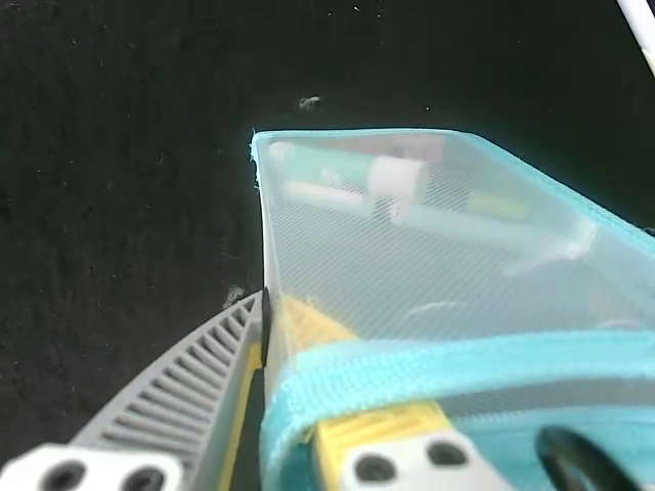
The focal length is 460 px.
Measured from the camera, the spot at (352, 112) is 28.0 centimeters away.
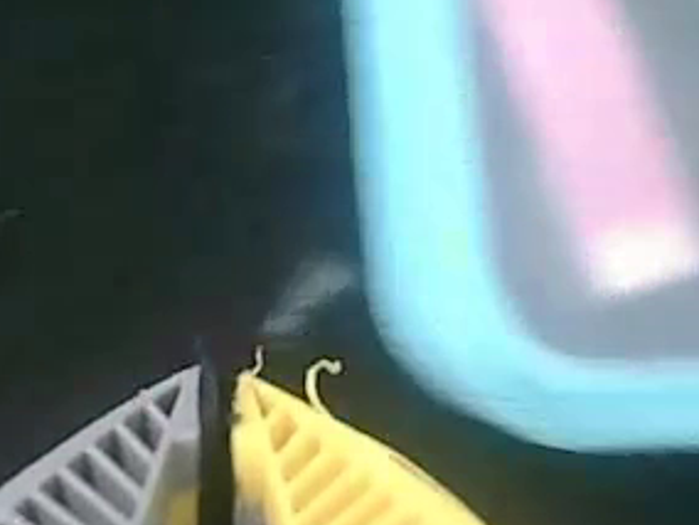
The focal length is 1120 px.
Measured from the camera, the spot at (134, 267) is 17.1 centimeters away.
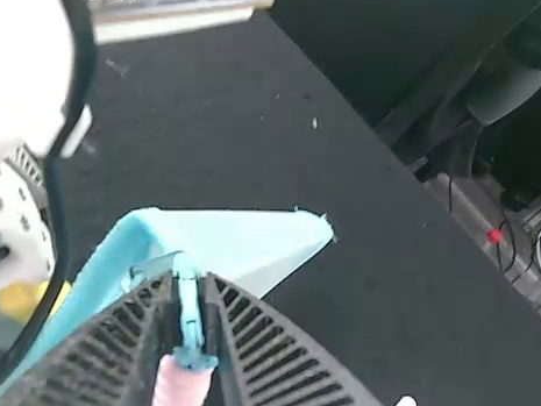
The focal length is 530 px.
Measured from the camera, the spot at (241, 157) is 41.3 centimeters away.
